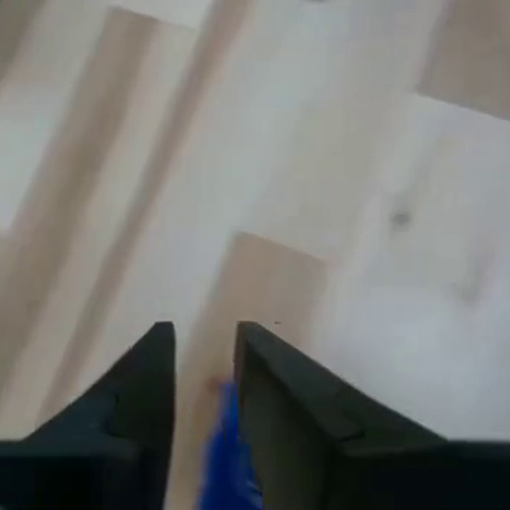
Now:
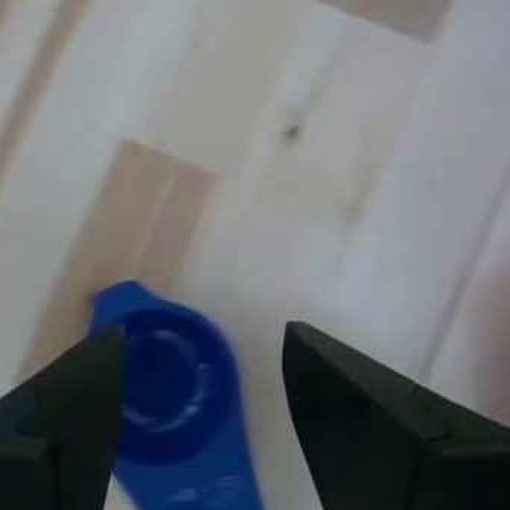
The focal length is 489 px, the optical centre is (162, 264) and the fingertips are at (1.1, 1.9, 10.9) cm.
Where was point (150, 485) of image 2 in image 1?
out of view
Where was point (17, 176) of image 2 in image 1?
[139, 268]
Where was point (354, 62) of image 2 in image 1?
[457, 150]
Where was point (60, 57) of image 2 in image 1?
[175, 157]
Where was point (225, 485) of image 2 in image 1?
out of view
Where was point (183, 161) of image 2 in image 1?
[293, 249]
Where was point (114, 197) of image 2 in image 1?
[230, 285]
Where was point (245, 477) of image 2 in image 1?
out of view
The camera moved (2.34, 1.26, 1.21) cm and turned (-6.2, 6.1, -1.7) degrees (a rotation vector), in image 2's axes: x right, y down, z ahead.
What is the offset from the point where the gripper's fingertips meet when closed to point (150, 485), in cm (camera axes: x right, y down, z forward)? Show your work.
In image 1: out of view, so can't triangulate
Depth by eye ≈ 15.8 cm
Right of the camera = (x - centre x) * depth / focal length = (150 - 162) * 15.8 / 489 = -0.4 cm
Down from the camera = (y - centre y) * depth / focal length = (485 - 264) * 15.8 / 489 = 7.1 cm
From the fingertips = (right, down, depth) - fingertips = (-0.4, 7.1, 15.8) - (1.1, 1.9, 10.9) = (-1.5, 5.2, 4.9) cm
Would closing now pinch that exact spot? no
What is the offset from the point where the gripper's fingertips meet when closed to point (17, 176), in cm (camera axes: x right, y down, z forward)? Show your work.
In image 1: (139, 268)
Lens distortion: small
Without the rotation = (139, 268) rotated by (6.2, -6.1, 1.7) degrees = (87, 213)
Shift in x = 87 - 17 = 70 px
Pixels from centre = 87 - 162 = -75 px
Depth = (focal length * move right - pixels from centre * move ahead) / shift = (489 * 2.34 - (-75) * 1.21) / 70 = (1144.26 - (-90.75)) / 70 = 1235.01 / 70 = 17.6 cm
Right of the camera = (x - centre x) * depth / focal length = (17 - 162) * 17.6 / 489 = -5.2 cm
Down from the camera = (y - centre y) * depth / focal length = (176 - 264) * 17.6 / 489 = -3.2 cm
From the fingertips = (right, down, depth) - fingertips = (-5.2, -3.2, 17.6) - (1.1, 1.9, 10.9) = (-6.3, -5.1, 6.7) cm
Would closing now pinch that exact spot? no
